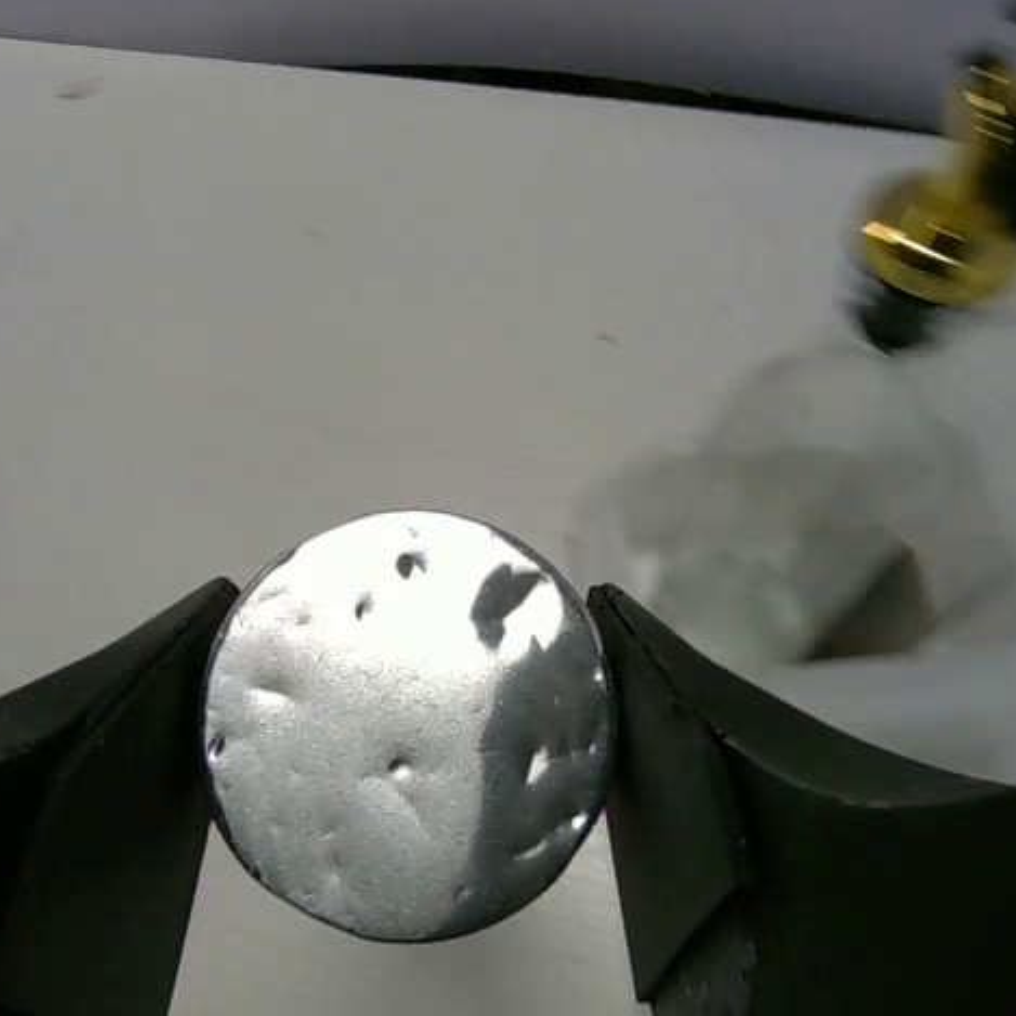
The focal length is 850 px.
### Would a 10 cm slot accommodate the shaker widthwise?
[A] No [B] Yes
B

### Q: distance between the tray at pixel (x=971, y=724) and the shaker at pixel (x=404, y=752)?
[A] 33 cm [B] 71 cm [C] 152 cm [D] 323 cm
A

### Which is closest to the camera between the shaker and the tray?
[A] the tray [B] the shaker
B

